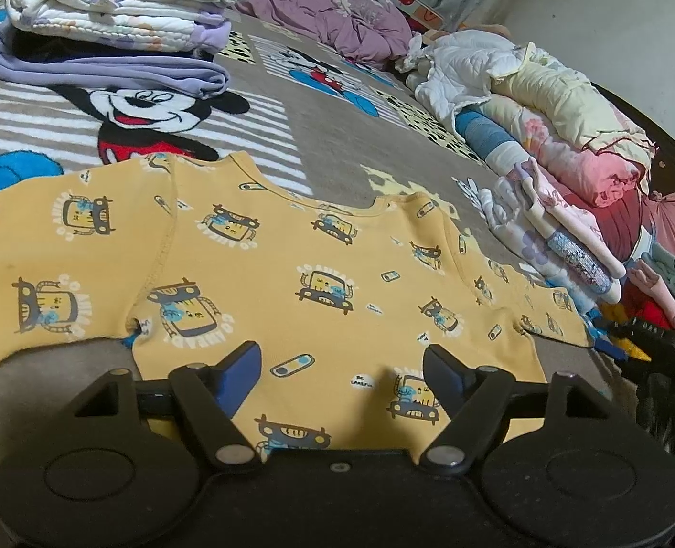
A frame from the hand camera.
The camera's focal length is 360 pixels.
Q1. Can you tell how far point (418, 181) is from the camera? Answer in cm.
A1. 43cm

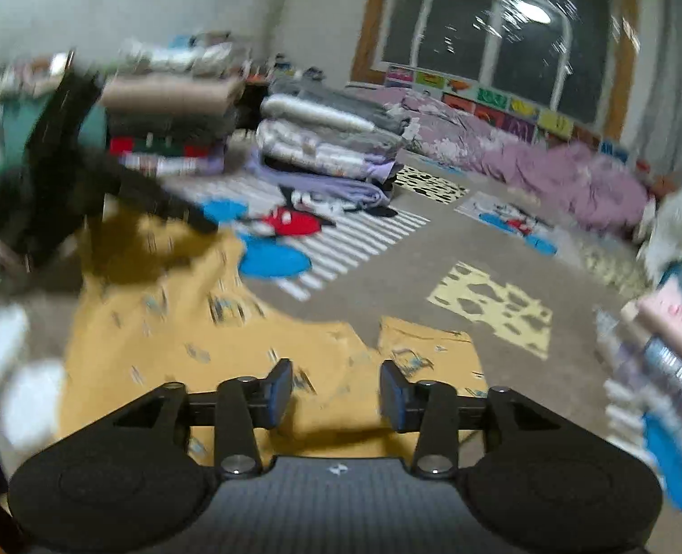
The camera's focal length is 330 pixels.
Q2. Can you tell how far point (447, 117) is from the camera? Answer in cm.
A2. 138cm

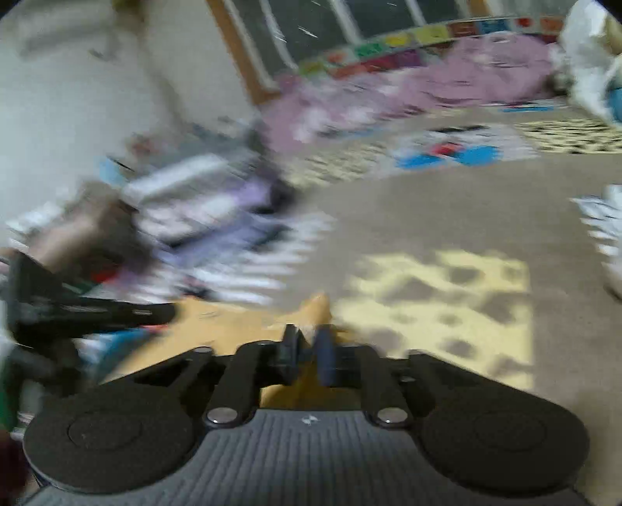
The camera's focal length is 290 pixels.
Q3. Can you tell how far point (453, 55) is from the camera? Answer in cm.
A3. 95cm

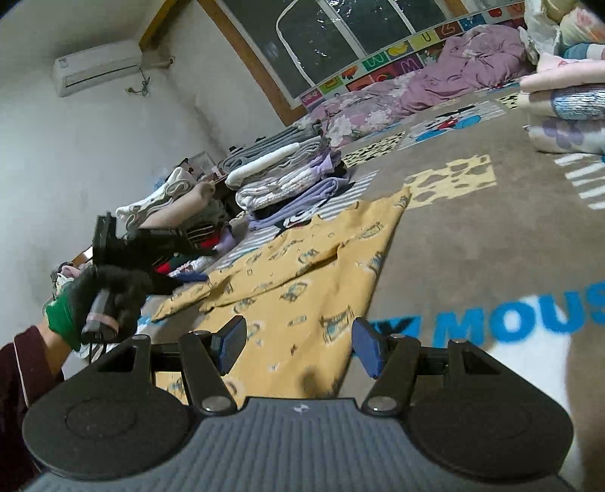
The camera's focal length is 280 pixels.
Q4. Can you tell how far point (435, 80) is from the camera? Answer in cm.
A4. 106cm

